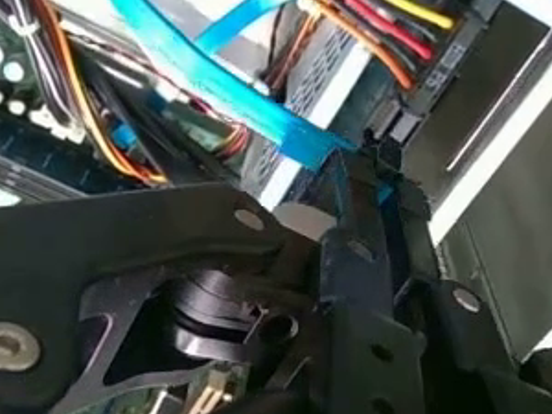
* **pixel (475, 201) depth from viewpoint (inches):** 12.1
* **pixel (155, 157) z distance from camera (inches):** 10.3
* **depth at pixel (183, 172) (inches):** 10.3
